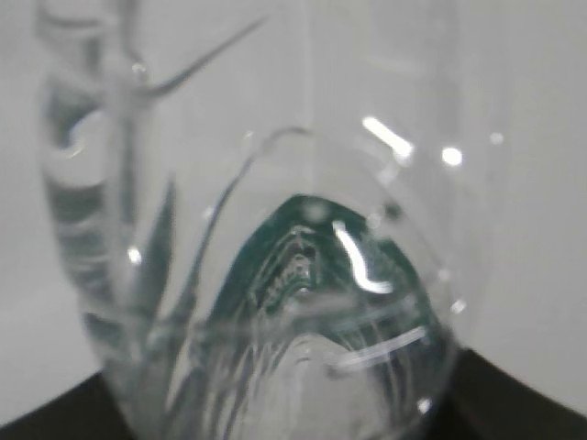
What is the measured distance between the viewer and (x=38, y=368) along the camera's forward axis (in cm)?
24.3

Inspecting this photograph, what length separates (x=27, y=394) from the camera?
0.240 meters

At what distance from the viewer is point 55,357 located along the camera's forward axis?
247mm

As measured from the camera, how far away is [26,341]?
0.795 ft

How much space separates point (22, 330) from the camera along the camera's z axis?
243 mm
